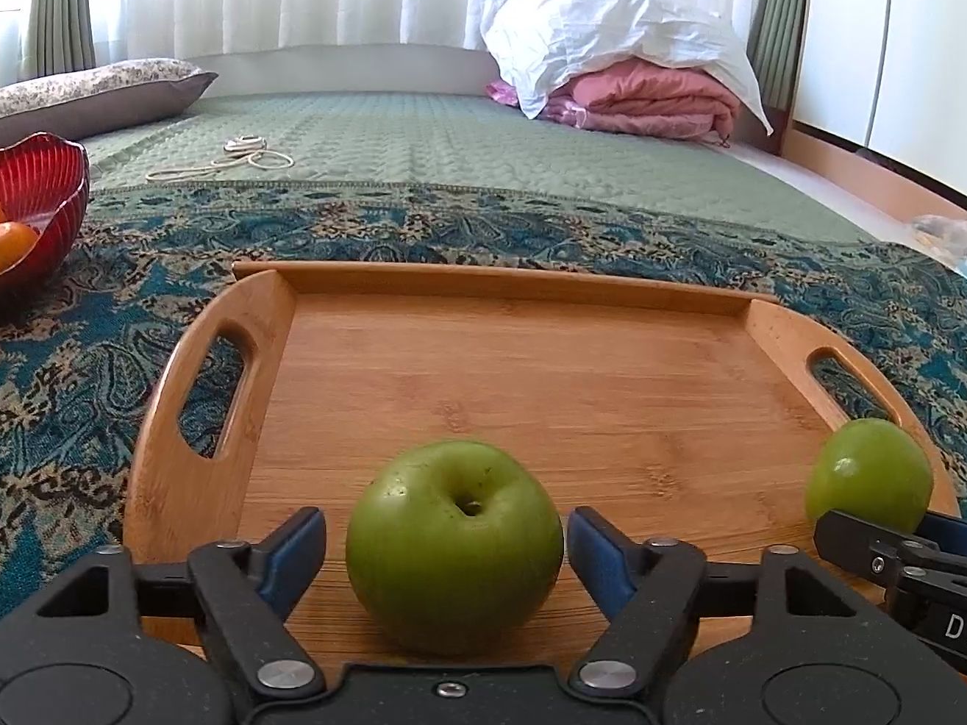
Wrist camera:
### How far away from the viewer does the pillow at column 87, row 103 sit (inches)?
Approx. 34.9 inches.

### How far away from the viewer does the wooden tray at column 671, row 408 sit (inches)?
Approx. 10.2 inches.

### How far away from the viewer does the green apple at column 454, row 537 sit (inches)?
Approx. 4.8 inches.

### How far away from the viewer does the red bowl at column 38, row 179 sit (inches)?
Approx. 14.3 inches.

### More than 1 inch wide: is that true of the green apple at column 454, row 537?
Yes.

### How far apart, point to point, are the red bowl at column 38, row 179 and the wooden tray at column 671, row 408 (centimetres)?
Approx. 52.6 centimetres.

